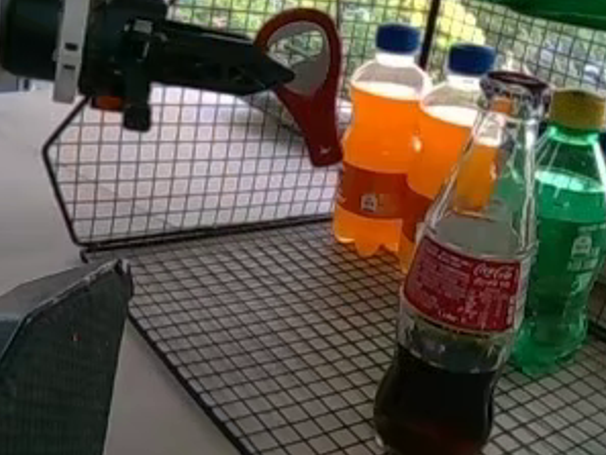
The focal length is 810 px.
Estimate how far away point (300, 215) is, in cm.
59.1
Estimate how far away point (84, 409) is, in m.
0.087
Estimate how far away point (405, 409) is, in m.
0.356
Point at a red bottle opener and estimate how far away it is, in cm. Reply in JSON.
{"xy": [309, 96], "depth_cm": 42.9}
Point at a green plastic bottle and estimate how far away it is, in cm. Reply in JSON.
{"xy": [576, 188], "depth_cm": 41.1}
